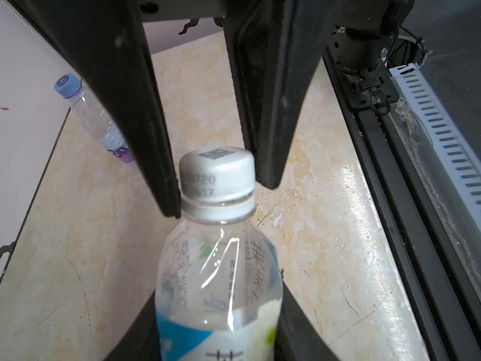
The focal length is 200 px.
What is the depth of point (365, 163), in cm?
30.8
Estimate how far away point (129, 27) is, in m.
0.044
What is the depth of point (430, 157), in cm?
28.5
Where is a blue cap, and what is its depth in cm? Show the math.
Position in the image: (68, 85)
Opposite edges: (60, 77), (75, 93)
Apparent size = sqrt((75 - 60)^2 + (93 - 77)^2) = 22 px
Physical size ≈ 2.9 cm
Distance from the camera = focal length * physical size / apparent size = 200 * 2.9 / 22 = 26.4 cm
